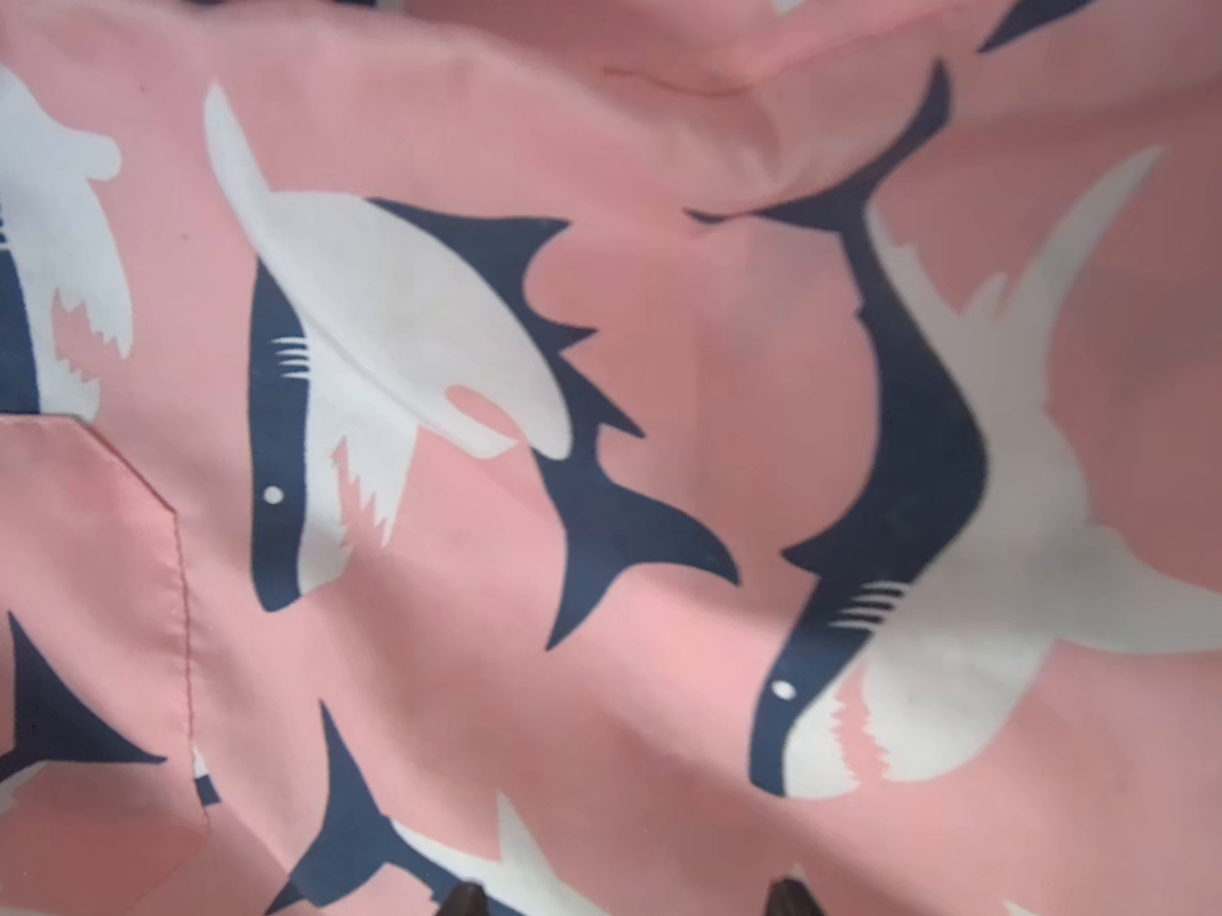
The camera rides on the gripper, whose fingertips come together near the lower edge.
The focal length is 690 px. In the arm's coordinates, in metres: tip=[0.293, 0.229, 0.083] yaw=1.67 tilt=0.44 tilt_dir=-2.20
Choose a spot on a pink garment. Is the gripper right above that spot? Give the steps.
Pink garment: at (841, 382)
Going straight down, the gripper lands at: (722, 699)
Error right in the image ≈ 0.023 m
Error up in the image ≈ 0.067 m
Image right, in the arm's axes = (cos(yaw), sin(yaw)) = (cos(1.67), sin(1.67)) = (-0.099, 0.995)
Image up, in the arm's axes = (-sin(yaw), cos(yaw)) = (-0.995, -0.099)
Move = error right * image right + error up * image up = 0.023 * (-0.099, 0.995) + 0.067 * (-0.995, -0.099) = (-0.069, 0.016) m
Target = tip + move = (0.293, 0.229) + (-0.069, 0.016) = (0.224, 0.245) m
Length of the move = sqrt((-0.069)^2 + 0.016^2) = 0.071 m
Lined up (within 0.02 m)? 0.071 >= 0.02, so no
